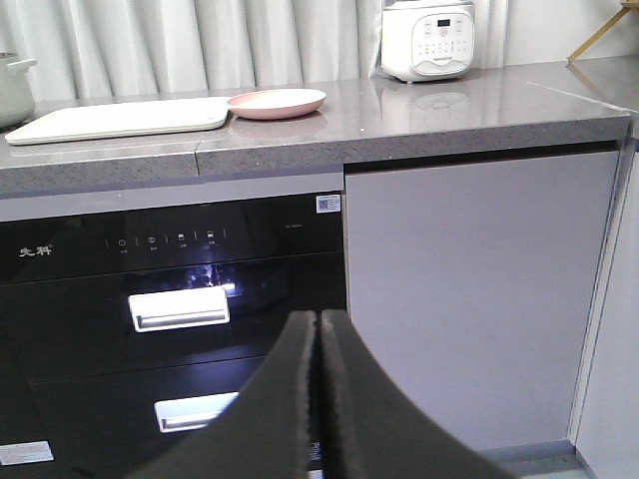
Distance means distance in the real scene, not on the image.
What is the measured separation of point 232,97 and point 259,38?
27.5 cm

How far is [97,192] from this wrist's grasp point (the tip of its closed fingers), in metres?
0.742

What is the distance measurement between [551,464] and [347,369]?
4.234 feet

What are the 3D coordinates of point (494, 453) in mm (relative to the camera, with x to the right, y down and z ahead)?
(392, 506, 1103)

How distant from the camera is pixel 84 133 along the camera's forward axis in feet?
2.834

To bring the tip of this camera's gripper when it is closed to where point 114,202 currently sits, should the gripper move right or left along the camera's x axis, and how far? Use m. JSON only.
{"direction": "left", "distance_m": 0.321}

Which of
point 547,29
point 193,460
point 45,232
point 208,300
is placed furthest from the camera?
point 547,29

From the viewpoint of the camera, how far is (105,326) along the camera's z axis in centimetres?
88.0

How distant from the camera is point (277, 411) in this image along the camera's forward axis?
2.93 inches

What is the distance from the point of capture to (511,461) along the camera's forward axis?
1.123m

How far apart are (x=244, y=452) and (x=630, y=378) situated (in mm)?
1000

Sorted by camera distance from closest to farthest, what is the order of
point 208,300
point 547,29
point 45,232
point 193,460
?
point 193,460 < point 45,232 < point 208,300 < point 547,29

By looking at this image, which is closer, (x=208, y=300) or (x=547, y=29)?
(x=208, y=300)

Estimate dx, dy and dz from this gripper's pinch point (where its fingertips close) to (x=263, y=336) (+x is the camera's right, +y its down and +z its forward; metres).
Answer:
(-0.104, 0.184, 0.827)

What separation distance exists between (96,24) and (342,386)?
1.414m

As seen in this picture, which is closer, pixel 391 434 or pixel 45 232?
pixel 391 434

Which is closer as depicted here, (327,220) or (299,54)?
(327,220)

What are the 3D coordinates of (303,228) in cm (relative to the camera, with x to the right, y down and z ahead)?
(-2.6, 0.5, 86.5)

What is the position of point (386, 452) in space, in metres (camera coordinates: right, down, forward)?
(0.009, 0.029, 0.064)

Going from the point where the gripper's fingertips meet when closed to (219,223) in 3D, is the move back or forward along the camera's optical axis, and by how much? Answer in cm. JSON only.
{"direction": "forward", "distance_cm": 72.1}

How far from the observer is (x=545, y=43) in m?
1.349

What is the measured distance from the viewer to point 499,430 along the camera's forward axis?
107.2 centimetres

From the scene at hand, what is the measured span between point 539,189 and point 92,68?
1.114 m

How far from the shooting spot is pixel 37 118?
107.7 cm

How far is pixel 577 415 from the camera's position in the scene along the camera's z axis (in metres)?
1.055

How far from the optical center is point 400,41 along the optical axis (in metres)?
1.155

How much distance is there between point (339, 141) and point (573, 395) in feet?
2.452
